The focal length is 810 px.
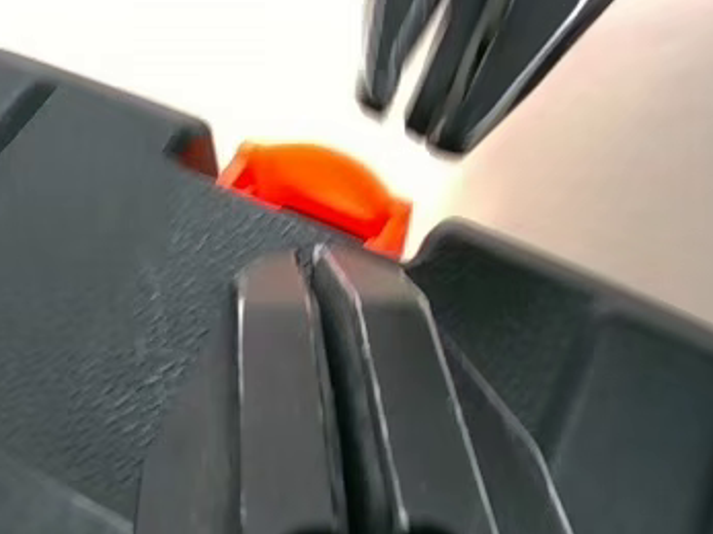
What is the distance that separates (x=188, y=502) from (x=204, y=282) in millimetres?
55

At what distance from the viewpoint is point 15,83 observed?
5.31 inches

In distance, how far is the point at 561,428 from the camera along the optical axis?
107mm

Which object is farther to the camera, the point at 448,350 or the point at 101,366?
the point at 101,366

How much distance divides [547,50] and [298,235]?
0.040 meters

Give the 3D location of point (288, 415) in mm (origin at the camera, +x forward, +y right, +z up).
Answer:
(62, -5, -12)

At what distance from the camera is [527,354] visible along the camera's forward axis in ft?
0.366

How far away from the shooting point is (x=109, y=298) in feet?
0.362

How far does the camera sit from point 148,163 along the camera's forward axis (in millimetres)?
126

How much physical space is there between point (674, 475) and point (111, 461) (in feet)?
0.229

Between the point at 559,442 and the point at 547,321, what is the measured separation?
0.059 feet

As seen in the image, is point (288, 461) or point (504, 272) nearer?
point (288, 461)

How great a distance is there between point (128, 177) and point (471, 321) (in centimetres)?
5.7

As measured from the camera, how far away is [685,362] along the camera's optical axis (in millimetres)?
112

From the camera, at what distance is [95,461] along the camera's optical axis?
93 mm

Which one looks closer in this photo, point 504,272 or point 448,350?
point 448,350

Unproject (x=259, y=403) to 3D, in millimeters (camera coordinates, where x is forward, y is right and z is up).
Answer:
(63, -8, -11)

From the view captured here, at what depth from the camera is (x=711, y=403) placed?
10.9 centimetres

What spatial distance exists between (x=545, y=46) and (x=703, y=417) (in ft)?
0.168

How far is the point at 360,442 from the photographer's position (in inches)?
2.44

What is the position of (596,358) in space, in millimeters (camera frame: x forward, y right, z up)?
(112, 32, -12)
